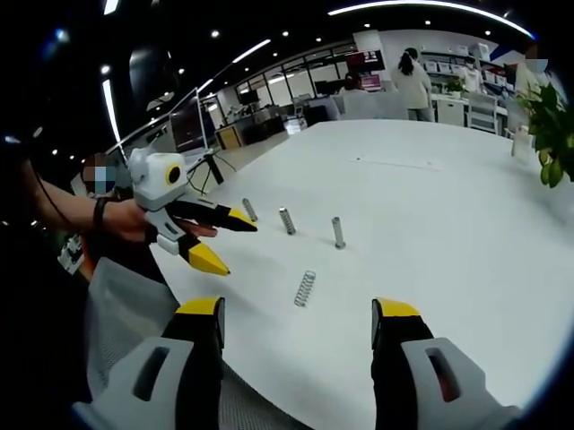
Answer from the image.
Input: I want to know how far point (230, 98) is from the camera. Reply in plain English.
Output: Roughly 4.985 metres.
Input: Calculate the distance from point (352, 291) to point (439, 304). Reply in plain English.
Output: About 0.125 metres, straight-line.
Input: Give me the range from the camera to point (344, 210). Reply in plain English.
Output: The camera is 0.376 metres from point (344, 210).
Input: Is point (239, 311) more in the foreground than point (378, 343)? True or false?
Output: False
